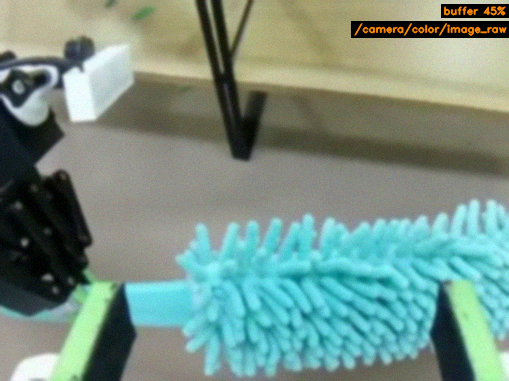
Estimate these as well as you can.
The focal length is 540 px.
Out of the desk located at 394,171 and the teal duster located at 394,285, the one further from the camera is the desk.
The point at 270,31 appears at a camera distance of 604 millimeters.
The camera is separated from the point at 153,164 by 724 millimeters.
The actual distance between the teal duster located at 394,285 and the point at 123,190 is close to 479 millimeters.
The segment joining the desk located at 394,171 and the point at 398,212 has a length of 60 millimeters.
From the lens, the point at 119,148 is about 742 millimeters away.
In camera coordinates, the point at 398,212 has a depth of 655 millimeters.
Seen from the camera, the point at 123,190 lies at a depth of 709 millimeters.
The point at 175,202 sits 693 millimeters from the camera.
